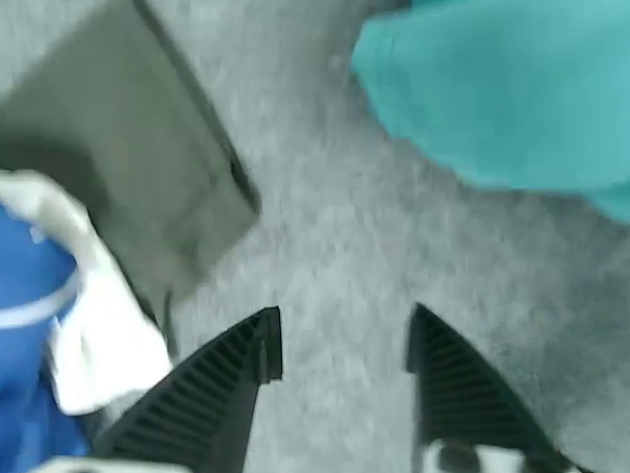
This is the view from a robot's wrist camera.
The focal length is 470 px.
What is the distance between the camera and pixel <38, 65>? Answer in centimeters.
18.2
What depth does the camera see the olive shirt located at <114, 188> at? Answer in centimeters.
19.5
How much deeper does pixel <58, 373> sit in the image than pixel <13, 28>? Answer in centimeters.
3.3
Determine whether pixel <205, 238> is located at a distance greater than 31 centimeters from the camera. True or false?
False.
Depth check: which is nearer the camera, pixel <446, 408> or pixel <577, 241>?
pixel <446, 408>
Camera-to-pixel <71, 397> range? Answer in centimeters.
21.6
